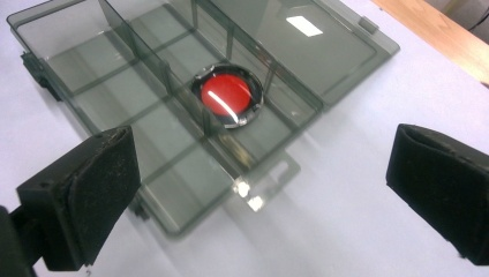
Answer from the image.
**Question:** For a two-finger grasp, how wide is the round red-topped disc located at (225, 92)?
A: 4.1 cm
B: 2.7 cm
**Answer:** A: 4.1 cm

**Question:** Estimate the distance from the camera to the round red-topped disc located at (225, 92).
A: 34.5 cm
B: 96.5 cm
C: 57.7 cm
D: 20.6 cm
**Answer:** D: 20.6 cm

